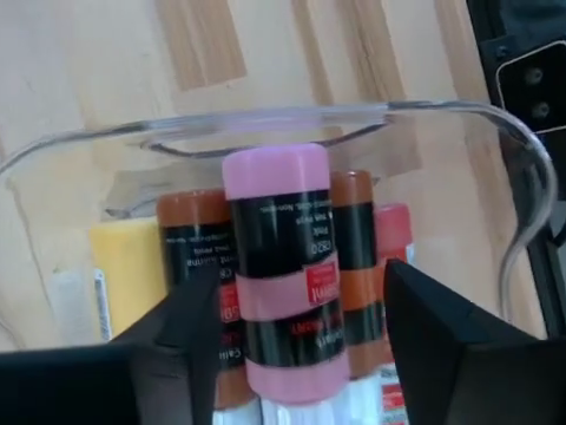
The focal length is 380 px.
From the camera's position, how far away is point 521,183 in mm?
240

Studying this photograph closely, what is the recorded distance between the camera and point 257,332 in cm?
10.9

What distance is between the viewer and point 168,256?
13.0 cm

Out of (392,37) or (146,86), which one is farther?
(392,37)

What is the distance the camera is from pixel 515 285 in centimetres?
24.2

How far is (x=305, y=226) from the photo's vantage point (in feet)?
0.352

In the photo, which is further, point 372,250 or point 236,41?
point 236,41

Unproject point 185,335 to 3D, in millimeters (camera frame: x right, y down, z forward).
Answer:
(-17, 21, 64)

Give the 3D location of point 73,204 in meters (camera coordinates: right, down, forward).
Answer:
(-0.107, -0.004, 0.189)

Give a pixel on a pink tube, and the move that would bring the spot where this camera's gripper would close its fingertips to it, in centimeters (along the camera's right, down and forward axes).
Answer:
[287, 266], offset (-0.4, -0.5, -0.4)

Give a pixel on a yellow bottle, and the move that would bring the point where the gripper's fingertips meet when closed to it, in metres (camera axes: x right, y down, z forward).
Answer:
[131,278], offset (-0.066, 0.006, 0.040)

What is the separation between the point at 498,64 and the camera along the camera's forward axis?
0.226 meters

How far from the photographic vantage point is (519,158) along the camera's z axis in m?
0.237

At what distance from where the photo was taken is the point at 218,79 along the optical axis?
0.204 m

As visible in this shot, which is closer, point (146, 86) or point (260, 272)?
point (260, 272)

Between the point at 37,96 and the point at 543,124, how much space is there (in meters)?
0.263

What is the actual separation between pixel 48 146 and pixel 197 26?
0.326ft

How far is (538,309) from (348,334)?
0.180 m
